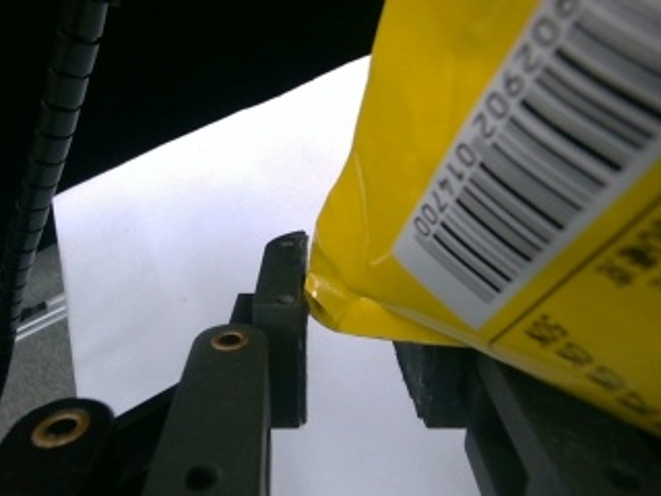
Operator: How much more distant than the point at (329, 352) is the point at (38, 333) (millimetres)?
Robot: 950mm
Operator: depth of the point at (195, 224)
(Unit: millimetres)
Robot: 316mm
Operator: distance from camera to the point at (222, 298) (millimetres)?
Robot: 269mm
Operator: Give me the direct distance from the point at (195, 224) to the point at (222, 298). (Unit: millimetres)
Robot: 74mm
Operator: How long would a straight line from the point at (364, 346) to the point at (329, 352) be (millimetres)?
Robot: 18mm
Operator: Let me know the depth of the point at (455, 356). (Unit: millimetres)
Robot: 78mm
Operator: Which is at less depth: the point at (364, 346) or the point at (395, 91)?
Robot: the point at (395, 91)
